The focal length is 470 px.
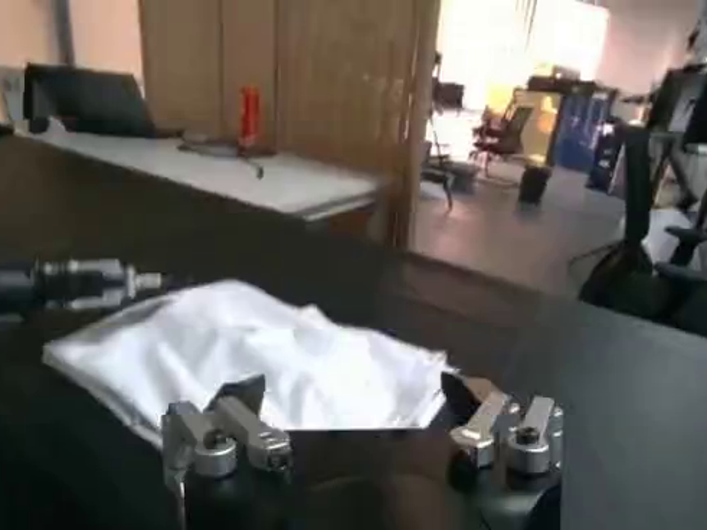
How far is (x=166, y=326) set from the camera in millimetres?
431

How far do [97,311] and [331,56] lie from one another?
53.80 inches

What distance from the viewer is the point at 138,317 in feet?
1.482

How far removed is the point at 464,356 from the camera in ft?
1.653

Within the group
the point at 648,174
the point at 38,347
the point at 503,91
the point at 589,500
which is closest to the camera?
the point at 589,500

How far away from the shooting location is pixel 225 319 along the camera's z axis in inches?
17.85

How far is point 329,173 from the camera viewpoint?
145.2 centimetres

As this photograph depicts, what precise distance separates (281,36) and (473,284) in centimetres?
140.0

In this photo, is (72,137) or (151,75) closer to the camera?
(72,137)

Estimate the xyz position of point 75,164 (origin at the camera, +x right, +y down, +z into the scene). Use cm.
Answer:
(-70.2, -25.2, 115.0)

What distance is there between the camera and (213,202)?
0.977 m

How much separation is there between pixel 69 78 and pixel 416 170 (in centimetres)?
124.4

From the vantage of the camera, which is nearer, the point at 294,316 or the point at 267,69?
the point at 294,316

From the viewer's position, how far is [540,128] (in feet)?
18.819

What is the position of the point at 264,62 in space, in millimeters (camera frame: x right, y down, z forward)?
(-344, -772, 1787)

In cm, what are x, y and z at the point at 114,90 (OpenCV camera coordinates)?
(-80.6, -58.8, 154.2)

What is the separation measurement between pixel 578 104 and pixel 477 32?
1521 mm

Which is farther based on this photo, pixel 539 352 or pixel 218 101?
pixel 218 101

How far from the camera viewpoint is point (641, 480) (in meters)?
0.360

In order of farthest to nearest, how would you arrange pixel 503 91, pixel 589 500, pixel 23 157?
pixel 503 91 → pixel 23 157 → pixel 589 500

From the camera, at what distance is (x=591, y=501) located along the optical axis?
1.095 ft

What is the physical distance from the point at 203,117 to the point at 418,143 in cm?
131.9

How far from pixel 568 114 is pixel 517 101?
27.87 inches
